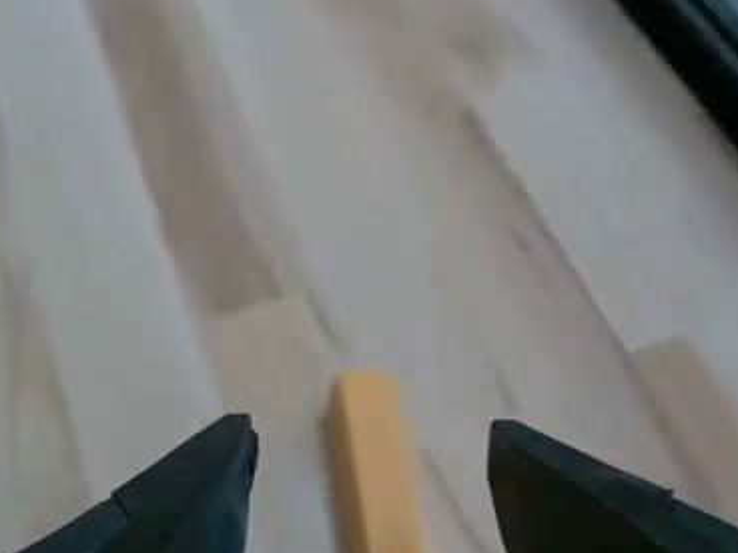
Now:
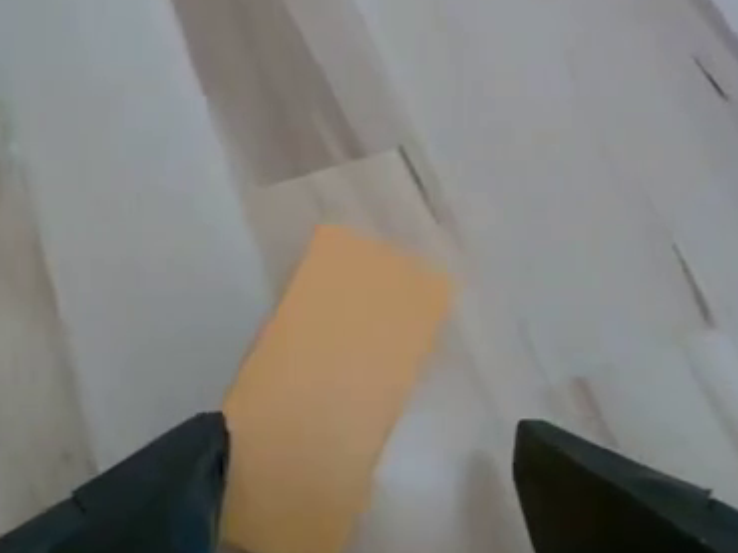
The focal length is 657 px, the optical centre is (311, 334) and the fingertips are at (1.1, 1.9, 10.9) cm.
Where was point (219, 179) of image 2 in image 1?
[179, 313]
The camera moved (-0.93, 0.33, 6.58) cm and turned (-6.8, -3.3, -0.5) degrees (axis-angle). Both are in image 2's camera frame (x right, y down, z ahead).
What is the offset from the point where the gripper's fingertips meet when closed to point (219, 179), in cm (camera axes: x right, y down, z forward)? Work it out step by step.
Same point in image 1: (179, 313)
Lens distortion: small
Corrected for the turn = (179, 313) rotated by (6.8, 3.3, 0.5) degrees = (217, 234)
Disparity in y = 234 - 179 = 55 px
Pixels from centre = 234 - 334 = -100 px
Depth = (focal length × move down - pixels from centre × move ahead) / disparity = (657 × 0.33 - (-100) × 6.58) / 55 = (216.81 - (-658)) / 55 = 874.81 / 55 = 15.9 cm
Right of the camera = (x - centre x) × depth / focal length = (219 - 311) × 15.9 / 657 = -2.2 cm
Down from the camera = (y - centre y) × depth / focal length = (179 - 334) × 15.9 / 657 = -3.8 cm
From the fingertips = (right, down, depth) - fingertips = (-2.2, -3.8, 15.9) - (1.1, 1.9, 10.9) = (-3.3, -5.7, 5.0) cm
Between the fingers? no
